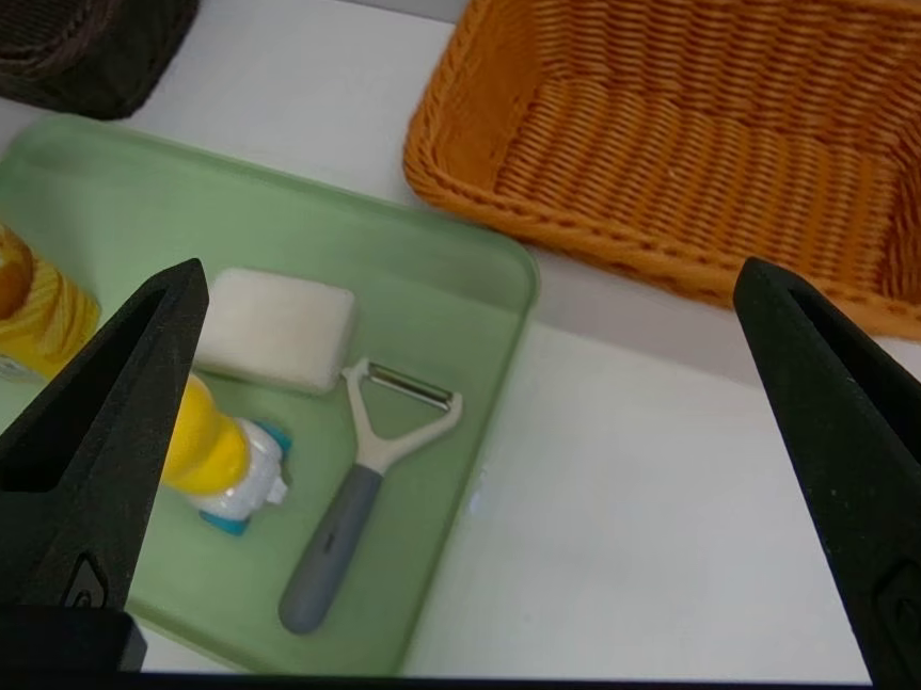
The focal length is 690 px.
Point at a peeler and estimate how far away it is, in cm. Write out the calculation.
Pixel: (320, 571)
Edge pixels: (312, 630), (409, 375)
Span in pixels = √((409 − 312)² + (630 − 375)²) = 273 px
Actual span ≈ 13.9 cm
Distance = focal length × actual span ÷ span in pixels = 690 × 13.9 ÷ 273 = 35.1 cm
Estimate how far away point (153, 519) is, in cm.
37.3
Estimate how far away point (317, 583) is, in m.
0.331
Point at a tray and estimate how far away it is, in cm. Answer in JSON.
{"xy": [126, 203], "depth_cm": 46.4}
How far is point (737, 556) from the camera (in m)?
0.338
